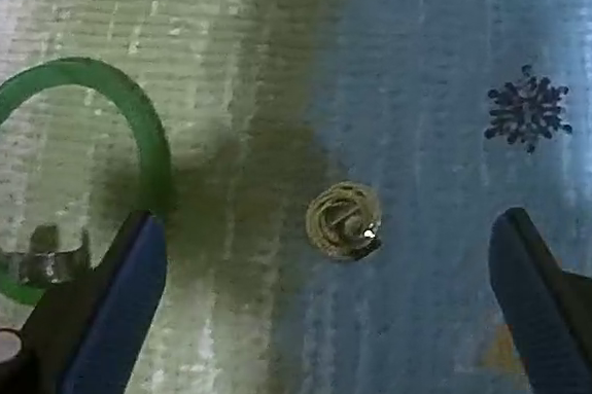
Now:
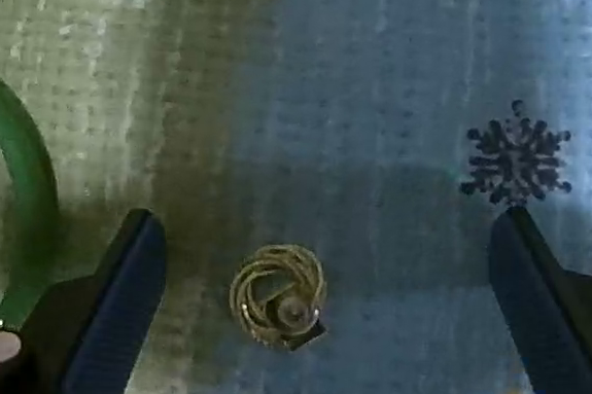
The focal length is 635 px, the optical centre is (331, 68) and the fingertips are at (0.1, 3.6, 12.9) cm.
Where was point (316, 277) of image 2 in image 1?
[374, 207]
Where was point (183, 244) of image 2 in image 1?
[272, 184]
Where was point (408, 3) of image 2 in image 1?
[440, 1]
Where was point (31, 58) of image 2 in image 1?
[147, 53]
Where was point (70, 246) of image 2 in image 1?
[179, 196]
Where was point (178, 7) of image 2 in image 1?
[264, 12]
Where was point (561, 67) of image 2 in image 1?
[561, 39]
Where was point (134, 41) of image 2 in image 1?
[231, 38]
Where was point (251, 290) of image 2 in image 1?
[324, 216]
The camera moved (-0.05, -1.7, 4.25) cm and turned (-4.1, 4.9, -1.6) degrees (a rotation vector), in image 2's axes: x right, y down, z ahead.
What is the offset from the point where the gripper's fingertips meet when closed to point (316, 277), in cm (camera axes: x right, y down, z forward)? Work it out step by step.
Match in image 1: (374, 207)
Lens distortion: small
Corrected for the turn = (374, 207) rotated by (4.1, -4.9, 1.6) degrees = (316, 160)
Parallax in y = 160 - 277 = -117 px
Pixels from centre = 160 - 68 = 92 px
Depth = (focal length * move down - pixels from centre * move ahead) / parallax = (635 * (-1.7) - 92 * 4.25) / (-117) = (-1079.5 - 391) / (-117) = -1470.5 / (-117) = 12.6 cm
Right of the camera: about -0.3 cm
Down from the camera: about 4.3 cm
From the fingertips = (right, down, depth) - fingertips = (-0.3, 4.3, 12.6) - (0.1, 3.6, 12.9) = (-0.4, 0.7, -0.3) cm
Would closing now pinch that exact spot? yes
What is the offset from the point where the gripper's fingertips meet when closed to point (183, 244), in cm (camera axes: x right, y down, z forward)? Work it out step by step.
Match in image 1: (272, 184)
Lens distortion: small
Corrected for the turn = (272, 184) rotated by (4.1, -4.9, 1.6) degrees = (215, 136)
Parallax in y = 136 - 244 = -108 px
Pixels from centre = 136 - 68 = 68 px
Depth = (focal length * move down - pixels from centre * move ahead) / parallax = (635 * (-1.7) - 68 * 4.25) / (-108) = (-1079.5 - 289) / (-108) = -1368.5 / (-108) = 12.7 cm
Right of the camera: about -3.1 cm
Down from the camera: about 3.7 cm
From the fingertips = (right, down, depth) - fingertips = (-3.1, 3.7, 12.7) - (0.1, 3.6, 12.9) = (-3.2, 0.1, -0.2) cm
Would closing now pinch that exact spot? maybe
